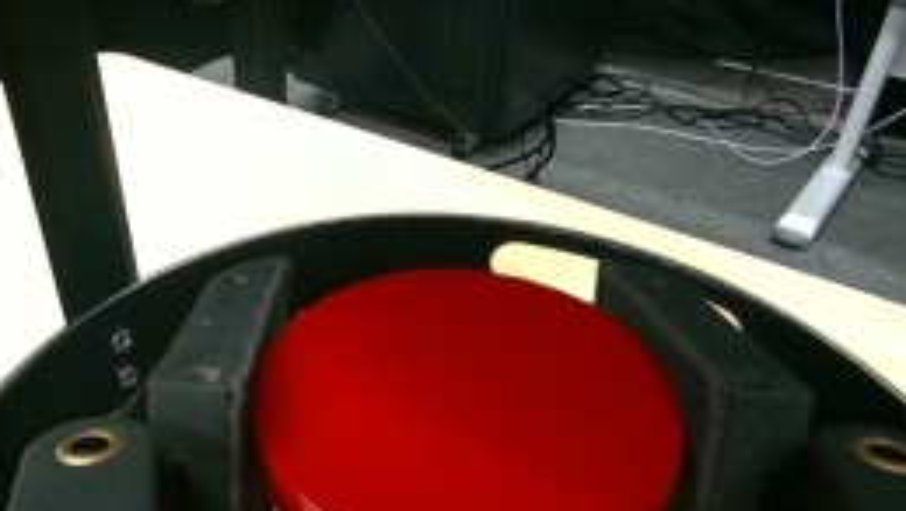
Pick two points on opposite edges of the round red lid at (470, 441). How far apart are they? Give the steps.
Physical span ≈ 4.0 cm
Opposite edges: (260, 441), (680, 441)
Apparent span = 680 - 260 = 420 px
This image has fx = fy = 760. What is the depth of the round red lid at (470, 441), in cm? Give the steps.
Distance = focal length × physical span / apparent span = 760 × 4.0 / 420 = 7.2 cm
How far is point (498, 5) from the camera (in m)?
1.480
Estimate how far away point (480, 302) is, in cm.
9.1
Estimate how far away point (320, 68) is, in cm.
177.7
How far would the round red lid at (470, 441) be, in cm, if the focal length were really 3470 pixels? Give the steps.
Distance = focal length × physical span / apparent span = 3470 × 4.0 / 420 = 33.0 cm
